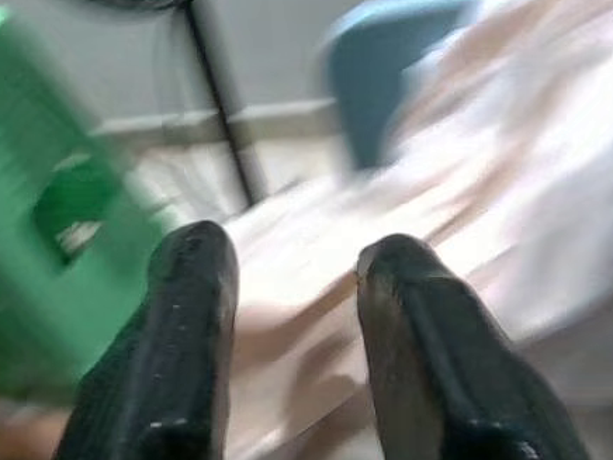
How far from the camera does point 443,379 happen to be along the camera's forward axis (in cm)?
6.3

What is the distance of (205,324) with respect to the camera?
2.58 inches

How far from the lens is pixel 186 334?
63 millimetres

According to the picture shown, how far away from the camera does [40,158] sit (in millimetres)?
809

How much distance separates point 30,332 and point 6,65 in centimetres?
38.3

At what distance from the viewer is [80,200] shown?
3.028 feet

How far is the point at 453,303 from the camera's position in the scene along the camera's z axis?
7.4 centimetres

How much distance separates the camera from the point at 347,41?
0.309 m

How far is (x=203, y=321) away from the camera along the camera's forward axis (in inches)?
2.58

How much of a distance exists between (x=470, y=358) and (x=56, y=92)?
2.949 feet

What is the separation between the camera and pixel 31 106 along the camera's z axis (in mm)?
799

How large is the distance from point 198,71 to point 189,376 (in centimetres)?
71.6

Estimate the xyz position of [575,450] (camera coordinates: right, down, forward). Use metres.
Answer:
(0.029, 0.024, 0.063)

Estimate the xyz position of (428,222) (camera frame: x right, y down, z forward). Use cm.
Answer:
(3.0, -0.2, 14.7)

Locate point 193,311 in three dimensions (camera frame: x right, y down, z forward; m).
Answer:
(-0.014, 0.010, 0.067)
